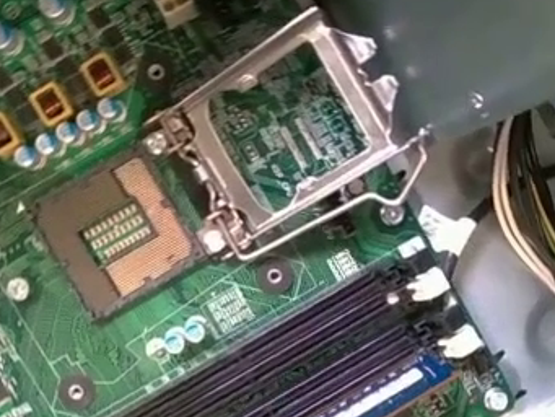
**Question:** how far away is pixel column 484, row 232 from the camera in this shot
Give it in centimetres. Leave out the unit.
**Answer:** 22.1

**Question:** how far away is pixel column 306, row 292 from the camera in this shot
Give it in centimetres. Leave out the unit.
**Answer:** 20.9

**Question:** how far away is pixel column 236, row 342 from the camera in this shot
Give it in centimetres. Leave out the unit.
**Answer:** 20.7

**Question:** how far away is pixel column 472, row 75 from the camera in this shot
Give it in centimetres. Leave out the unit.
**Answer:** 14.1

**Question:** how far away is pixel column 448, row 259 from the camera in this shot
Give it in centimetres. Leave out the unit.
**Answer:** 20.7

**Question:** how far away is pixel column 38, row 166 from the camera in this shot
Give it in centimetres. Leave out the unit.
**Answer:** 20.4

